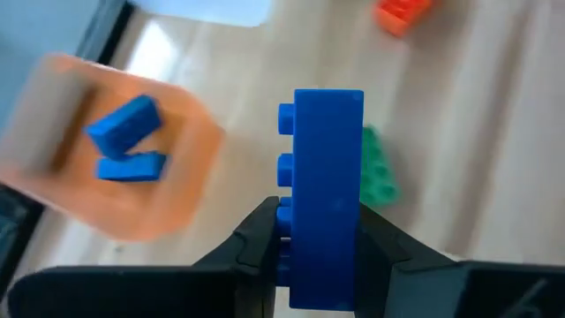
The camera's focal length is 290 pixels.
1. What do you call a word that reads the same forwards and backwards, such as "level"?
A palindrome
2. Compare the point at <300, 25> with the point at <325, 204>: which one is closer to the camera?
The point at <325, 204> is in front.
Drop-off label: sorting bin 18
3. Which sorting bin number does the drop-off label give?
Bin 18
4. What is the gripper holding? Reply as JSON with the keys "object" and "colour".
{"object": "studded toy brick", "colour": "blue"}
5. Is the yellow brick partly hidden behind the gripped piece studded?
The studded brick partly hidden behind the gripped piece is green, not yellow.
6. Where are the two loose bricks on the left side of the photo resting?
In the orange bowl
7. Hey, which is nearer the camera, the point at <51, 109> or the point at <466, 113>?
The point at <466, 113>, by the look of it.
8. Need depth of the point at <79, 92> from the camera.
I'd say 12.2 inches.
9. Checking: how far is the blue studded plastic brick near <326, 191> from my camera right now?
3.3 inches or so.
